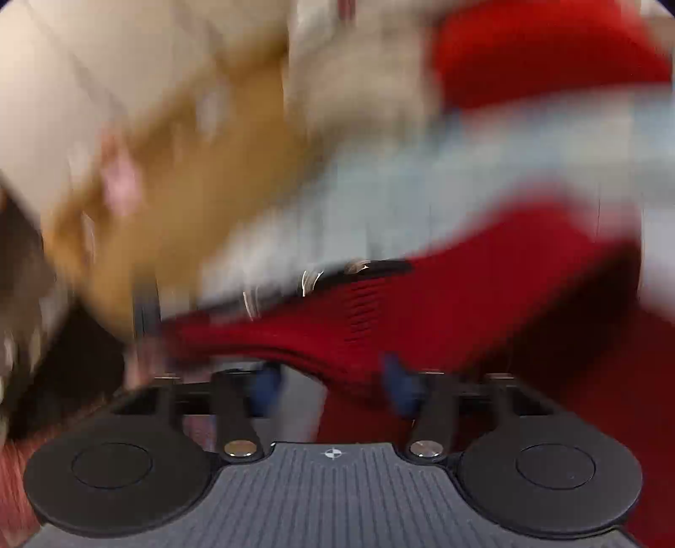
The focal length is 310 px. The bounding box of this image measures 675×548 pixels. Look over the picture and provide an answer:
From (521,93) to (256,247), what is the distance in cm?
90.7

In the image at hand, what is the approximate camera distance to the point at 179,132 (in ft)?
3.062

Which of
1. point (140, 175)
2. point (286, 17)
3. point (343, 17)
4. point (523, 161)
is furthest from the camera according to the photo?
point (286, 17)

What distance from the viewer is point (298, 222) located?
1069 mm

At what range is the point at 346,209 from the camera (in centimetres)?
91.2

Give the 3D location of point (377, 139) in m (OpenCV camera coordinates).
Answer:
(0.128, -0.485, 0.971)

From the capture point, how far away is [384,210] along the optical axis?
0.784 m

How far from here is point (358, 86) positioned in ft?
2.848

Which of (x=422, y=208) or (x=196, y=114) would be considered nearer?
(x=422, y=208)

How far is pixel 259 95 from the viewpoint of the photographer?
1064 mm

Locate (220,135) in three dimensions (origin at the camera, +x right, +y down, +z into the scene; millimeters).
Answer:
(-442, -554, 1017)

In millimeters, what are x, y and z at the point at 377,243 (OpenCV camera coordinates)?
(87, -93, 707)

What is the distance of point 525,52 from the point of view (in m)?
0.457

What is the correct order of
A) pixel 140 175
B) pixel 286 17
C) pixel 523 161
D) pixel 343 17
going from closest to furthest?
pixel 523 161 < pixel 343 17 < pixel 140 175 < pixel 286 17

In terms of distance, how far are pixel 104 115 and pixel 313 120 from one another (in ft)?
2.776

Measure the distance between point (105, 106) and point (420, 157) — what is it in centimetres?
120.2

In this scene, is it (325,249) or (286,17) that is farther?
(286,17)

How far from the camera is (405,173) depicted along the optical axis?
0.849m

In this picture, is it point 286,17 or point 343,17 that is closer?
point 343,17

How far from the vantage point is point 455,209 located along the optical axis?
617 millimetres

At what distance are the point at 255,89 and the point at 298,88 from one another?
0.632 feet

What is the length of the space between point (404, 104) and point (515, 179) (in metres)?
0.436

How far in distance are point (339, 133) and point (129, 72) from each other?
0.944 m
